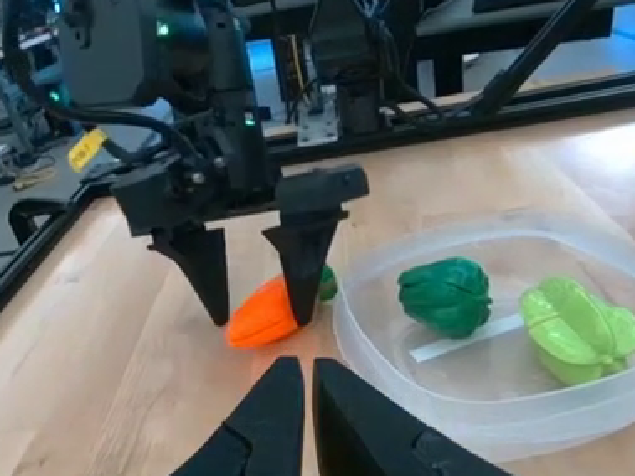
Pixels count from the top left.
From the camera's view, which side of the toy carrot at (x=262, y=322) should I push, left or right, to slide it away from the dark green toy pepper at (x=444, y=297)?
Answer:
right
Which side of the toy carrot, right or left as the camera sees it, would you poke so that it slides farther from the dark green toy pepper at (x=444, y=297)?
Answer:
right
